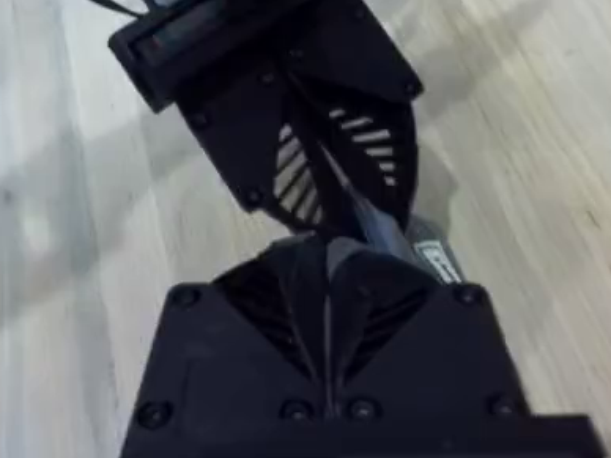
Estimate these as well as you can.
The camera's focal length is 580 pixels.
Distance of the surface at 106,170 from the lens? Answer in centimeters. 39.3 cm
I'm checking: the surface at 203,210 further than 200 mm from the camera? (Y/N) Y
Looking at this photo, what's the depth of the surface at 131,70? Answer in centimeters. 20.7 cm
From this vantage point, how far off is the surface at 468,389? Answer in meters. 0.122 m
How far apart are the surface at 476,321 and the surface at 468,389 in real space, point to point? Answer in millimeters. 21 mm
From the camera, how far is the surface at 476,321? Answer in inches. 5.4 in
